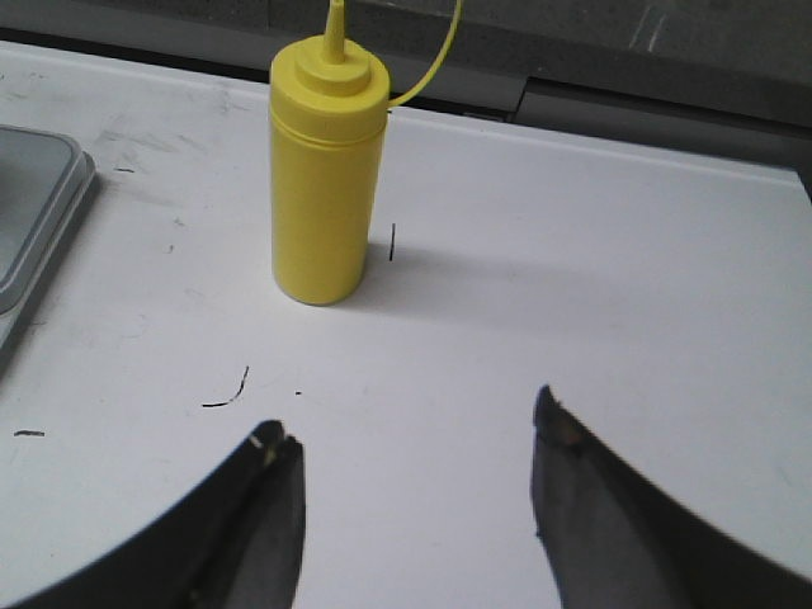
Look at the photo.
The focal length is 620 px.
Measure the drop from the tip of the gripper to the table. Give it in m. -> ~0.243 m
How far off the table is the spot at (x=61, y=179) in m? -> ~0.036 m
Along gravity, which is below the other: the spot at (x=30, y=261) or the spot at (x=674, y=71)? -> the spot at (x=30, y=261)
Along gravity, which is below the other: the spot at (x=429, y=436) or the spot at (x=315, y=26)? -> the spot at (x=429, y=436)
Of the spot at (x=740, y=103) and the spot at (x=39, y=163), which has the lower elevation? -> the spot at (x=39, y=163)
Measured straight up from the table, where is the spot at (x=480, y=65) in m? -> ~0.058 m
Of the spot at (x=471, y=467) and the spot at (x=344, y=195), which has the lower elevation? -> the spot at (x=471, y=467)
